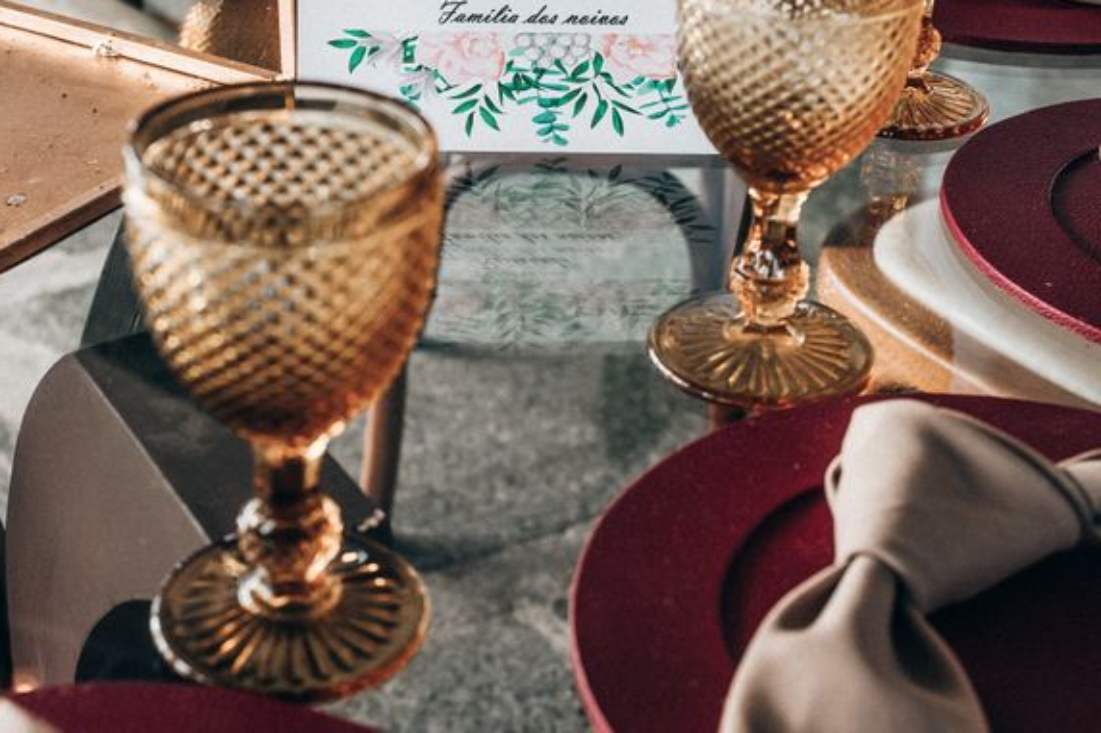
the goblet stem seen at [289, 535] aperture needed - 30mm.
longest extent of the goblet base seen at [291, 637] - 78mm.
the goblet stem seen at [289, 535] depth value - 729mm.
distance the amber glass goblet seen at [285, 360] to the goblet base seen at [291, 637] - 88mm.
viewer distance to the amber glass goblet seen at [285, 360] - 679mm.
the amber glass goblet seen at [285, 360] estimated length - 169mm.
